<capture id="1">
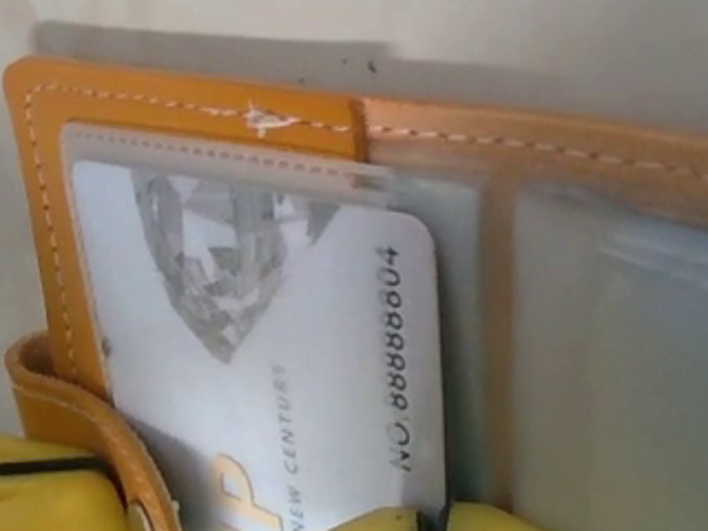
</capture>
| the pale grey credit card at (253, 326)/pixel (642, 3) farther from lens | The pale grey credit card at (253, 326) |
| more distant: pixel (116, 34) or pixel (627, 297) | Pixel (116, 34) |
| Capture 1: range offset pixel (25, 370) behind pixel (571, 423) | 5.0 cm |
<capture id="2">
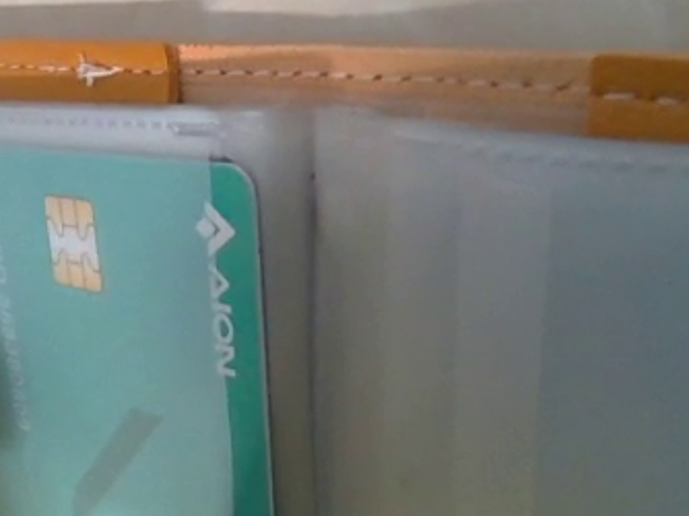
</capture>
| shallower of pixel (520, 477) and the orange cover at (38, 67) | Pixel (520, 477) |
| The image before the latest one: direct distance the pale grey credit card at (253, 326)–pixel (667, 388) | 4.6 cm |
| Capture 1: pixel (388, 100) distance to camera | 8.2 cm |
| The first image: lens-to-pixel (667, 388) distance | 7.3 cm |
